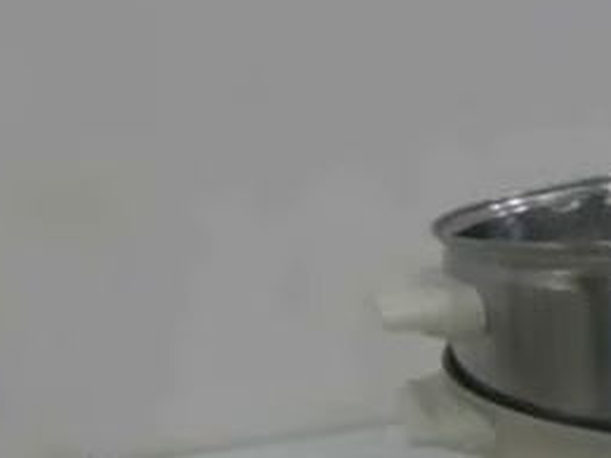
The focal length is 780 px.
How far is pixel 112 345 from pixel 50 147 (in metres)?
0.188

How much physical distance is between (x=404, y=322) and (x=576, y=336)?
0.078 meters

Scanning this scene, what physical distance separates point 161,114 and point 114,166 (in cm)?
6.3

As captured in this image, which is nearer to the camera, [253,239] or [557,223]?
[557,223]

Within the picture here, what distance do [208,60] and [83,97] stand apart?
11.6cm

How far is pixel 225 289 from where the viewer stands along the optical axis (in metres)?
0.701

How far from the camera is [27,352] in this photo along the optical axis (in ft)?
2.301

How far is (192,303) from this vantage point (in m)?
0.701

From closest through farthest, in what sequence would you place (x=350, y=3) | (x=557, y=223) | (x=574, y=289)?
(x=574, y=289)
(x=557, y=223)
(x=350, y=3)

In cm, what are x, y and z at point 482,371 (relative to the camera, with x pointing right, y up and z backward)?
(8.0, -6.5, -35.6)

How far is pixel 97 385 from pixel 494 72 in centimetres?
45.0

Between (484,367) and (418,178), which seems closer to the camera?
(484,367)

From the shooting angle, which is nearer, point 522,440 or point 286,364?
point 522,440

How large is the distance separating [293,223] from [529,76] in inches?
9.26

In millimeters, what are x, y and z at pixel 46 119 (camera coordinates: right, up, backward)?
(-233, 98, -686)

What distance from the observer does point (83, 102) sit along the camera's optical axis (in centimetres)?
68.6

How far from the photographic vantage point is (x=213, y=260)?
2.294ft

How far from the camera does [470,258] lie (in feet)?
1.145

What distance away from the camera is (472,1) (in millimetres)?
686

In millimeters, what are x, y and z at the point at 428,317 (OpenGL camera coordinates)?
(54, -40, -350)

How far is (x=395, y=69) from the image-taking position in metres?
0.690

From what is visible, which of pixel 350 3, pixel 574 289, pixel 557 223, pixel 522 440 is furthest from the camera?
pixel 350 3

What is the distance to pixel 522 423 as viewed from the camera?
326 mm
